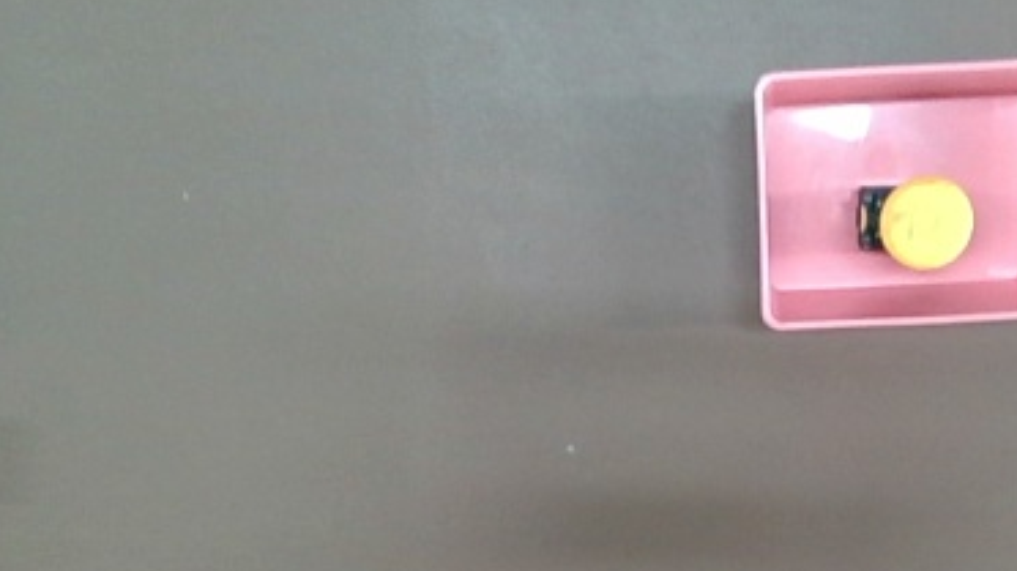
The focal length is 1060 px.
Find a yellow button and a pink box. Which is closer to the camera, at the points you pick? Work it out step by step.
Yellow button: at (928, 211), depth ≈ 44.4 cm
Pink box: at (999, 127), depth ≈ 51.2 cm
Compare the depths: 44.4 < 51.2
Closer to the camera: yellow button
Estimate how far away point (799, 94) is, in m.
0.485
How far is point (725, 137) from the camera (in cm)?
51.5
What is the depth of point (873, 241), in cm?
49.3
